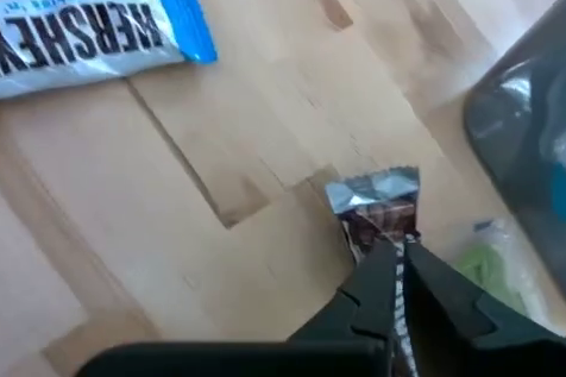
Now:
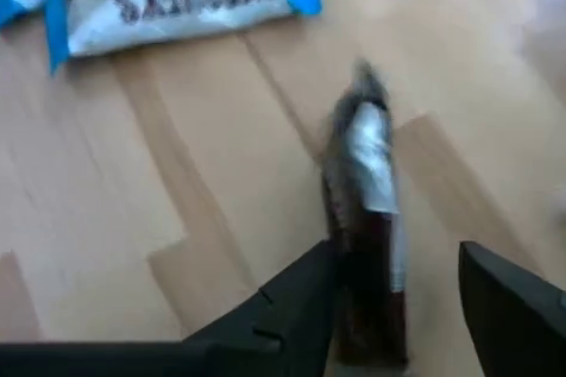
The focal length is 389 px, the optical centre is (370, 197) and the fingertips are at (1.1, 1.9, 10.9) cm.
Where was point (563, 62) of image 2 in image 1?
[445, 107]
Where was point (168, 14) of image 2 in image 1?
[30, 68]
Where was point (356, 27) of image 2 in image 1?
[252, 73]
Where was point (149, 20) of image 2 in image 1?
[5, 76]
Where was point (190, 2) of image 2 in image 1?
[59, 52]
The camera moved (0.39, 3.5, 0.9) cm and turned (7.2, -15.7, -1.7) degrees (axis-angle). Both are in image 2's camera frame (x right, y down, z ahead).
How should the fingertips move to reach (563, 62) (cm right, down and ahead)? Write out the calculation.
In image 1: (445, 107)
Lens distortion: small
Without the rotation = (445, 107) rotated by (-7.2, 15.7, 1.7) degrees = (564, 155)
Shift in y = 155 - 62 = 93 px
Pixels from centre = 155 - 197 = -42 px
Depth = (focal length * move down - pixels from centre * move ahead) / shift = (389 * 3.5 - (-42) * 0.9) / 93 = (1361.5 - (-37.8)) / 93 = 1399.3 / 93 = 15.0 cm
Right of the camera = (x - centre x) * depth / focal length = (563 - 370) * 15.0 / 389 = 7.4 cm
Down from the camera = (y - centre y) * depth / focal length = (62 - 197) * 15.0 / 389 = -5.2 cm
Offset = (right, down, depth) - fingertips = (7.4, -5.2, 15.0) - (1.1, 1.9, 10.9) = (6.3, -7.1, 4.1) cm
Between the fingers? no
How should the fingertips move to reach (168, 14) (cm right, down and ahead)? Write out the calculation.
In image 1: (30, 68)
Lens distortion: small
Without the rotation = (30, 68) rotated by (-7.2, 15.7, 1.7) degrees = (194, 130)
Shift in y = 130 - 14 = 116 px
Pixels from centre = 130 - 197 = -67 px
Depth = (focal length * move down - pixels from centre * move ahead) / shift = (389 * 3.5 - (-67) * 0.9) / 116 = (1361.5 - (-60.3)) / 116 = 1421.8 / 116 = 12.3 cm
Right of the camera = (x - centre x) * depth / focal length = (168 - 370) * 12.3 / 389 = -6.4 cm
Down from the camera = (y - centre y) * depth / focal length = (14 - 197) * 12.3 / 389 = -5.8 cm
Offset = (right, down, depth) - fingertips = (-6.4, -5.8, 12.3) - (1.1, 1.9, 10.9) = (-7.5, -7.7, 1.4) cm
Between the fingers? no
